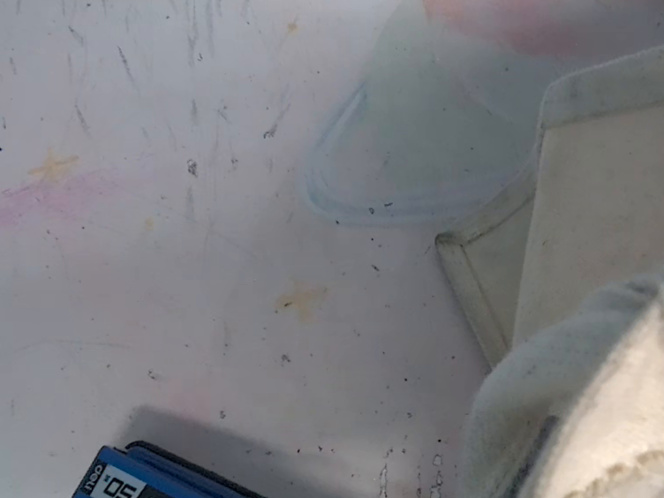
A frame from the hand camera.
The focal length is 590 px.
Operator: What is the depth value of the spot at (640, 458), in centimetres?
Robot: 6.7 centimetres
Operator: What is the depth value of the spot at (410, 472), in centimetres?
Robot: 25.9 centimetres
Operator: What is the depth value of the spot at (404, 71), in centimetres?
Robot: 34.3 centimetres
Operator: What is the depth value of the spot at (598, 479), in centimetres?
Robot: 7.0 centimetres
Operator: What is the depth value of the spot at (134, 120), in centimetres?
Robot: 35.7 centimetres
